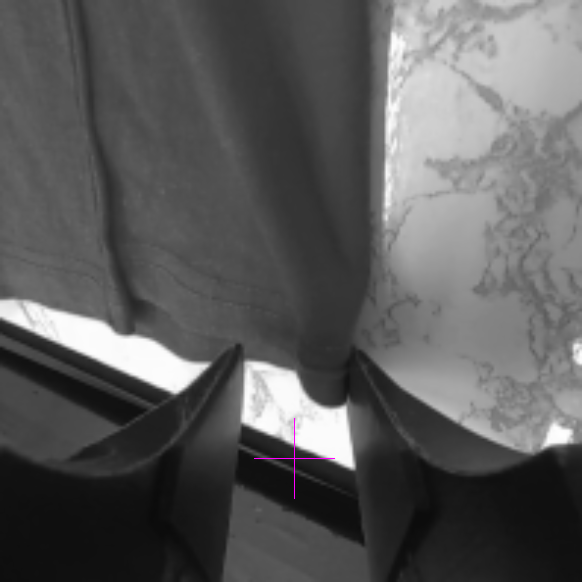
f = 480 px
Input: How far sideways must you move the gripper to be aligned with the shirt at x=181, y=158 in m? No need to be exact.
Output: 0.03 to the left
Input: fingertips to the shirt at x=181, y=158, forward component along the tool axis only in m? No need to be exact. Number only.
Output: 0.05
